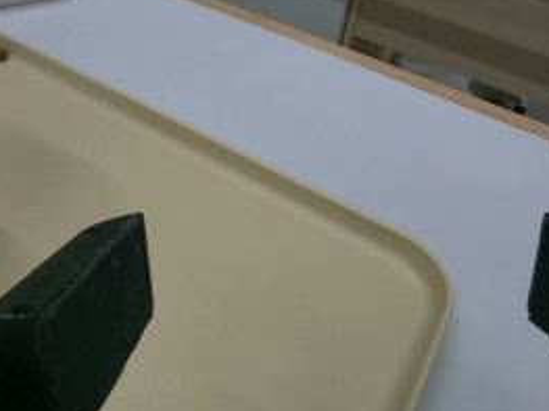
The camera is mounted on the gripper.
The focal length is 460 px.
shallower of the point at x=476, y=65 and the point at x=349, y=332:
the point at x=349, y=332
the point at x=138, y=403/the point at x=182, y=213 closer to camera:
the point at x=138, y=403
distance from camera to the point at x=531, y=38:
121.4 centimetres
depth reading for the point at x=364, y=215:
22.3 centimetres
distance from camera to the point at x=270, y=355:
16.8 centimetres
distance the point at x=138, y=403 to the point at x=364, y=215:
13.0 centimetres
